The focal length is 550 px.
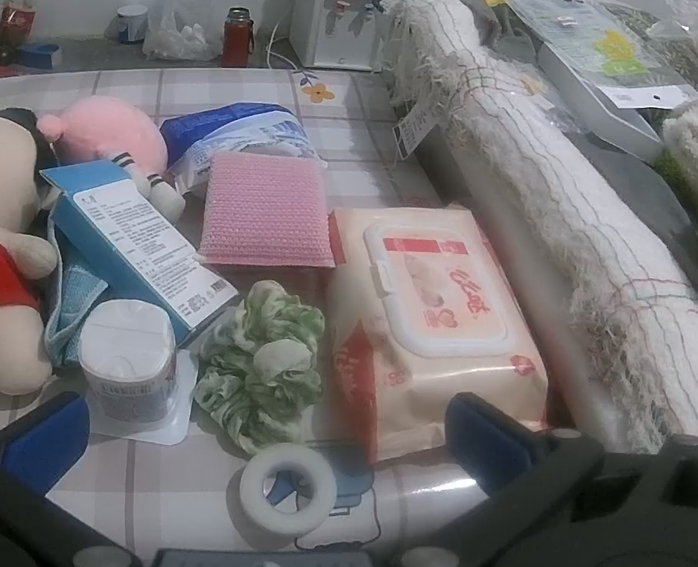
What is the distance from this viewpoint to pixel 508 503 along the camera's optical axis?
7.2 cm

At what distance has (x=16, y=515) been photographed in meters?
0.058

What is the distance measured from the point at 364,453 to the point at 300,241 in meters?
0.153

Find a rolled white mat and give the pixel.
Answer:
[556,230]

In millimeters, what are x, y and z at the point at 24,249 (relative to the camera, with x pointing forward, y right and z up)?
(264, -174, 19)

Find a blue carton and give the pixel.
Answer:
[139,245]

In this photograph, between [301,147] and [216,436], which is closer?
[216,436]

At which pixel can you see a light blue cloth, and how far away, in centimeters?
(72,308), 26.8 centimeters

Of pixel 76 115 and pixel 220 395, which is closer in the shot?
pixel 220 395

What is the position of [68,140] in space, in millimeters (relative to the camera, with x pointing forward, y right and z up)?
(372, -207, 110)

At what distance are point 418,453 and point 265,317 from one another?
0.106 meters

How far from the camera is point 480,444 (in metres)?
0.114

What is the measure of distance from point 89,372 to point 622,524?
0.704 feet

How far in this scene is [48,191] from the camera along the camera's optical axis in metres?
0.324

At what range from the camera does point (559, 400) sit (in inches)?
12.40

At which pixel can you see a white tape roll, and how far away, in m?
[288,487], 0.251 m

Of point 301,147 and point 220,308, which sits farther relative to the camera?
point 301,147

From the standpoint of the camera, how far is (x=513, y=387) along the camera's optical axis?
290mm

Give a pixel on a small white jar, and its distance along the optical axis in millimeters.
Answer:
(128,368), 222 millimeters

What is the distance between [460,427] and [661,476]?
0.054 meters

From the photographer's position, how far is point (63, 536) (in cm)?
5.6

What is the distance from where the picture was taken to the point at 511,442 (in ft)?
0.337

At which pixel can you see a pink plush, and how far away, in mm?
[106, 133], 385 mm
